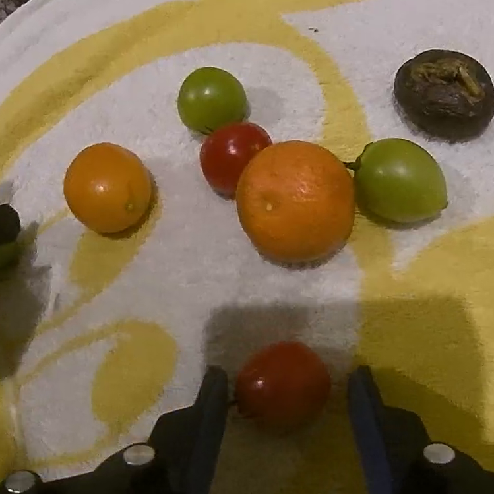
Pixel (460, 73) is 2 cm above the table.
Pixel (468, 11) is 0 cm above the table.
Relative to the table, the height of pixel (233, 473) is 0 cm.
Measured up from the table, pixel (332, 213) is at 2 cm.
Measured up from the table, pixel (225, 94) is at 2 cm.
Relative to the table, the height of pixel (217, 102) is 2 cm.
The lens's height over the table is 13 cm.
